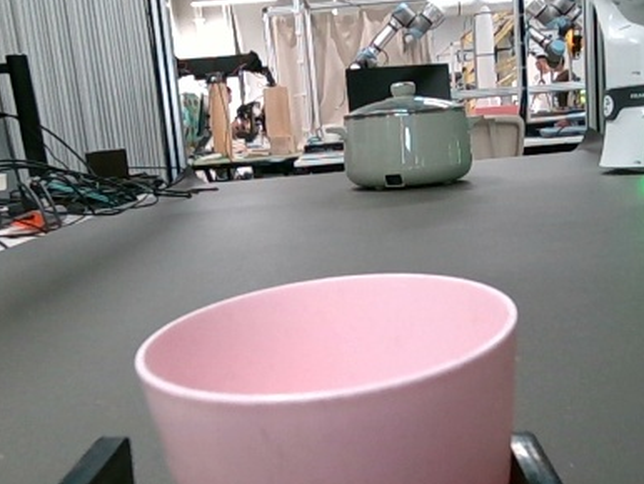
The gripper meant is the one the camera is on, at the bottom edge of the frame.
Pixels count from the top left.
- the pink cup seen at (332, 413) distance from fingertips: 2.7 inches
